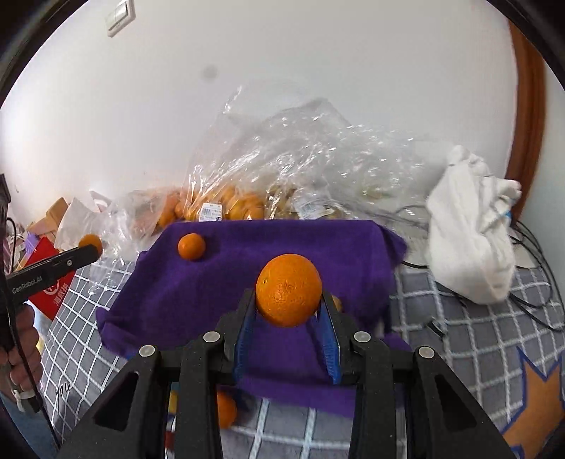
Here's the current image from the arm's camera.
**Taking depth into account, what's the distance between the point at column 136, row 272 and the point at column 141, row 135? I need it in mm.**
Just about 333 mm.

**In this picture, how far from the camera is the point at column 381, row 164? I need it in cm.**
30.8 cm.

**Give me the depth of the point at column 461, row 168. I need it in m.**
0.205 m from the camera.

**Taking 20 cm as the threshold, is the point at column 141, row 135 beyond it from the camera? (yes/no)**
yes

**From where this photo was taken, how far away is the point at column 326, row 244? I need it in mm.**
Its depth is about 277 mm.

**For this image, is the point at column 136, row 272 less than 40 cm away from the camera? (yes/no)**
yes

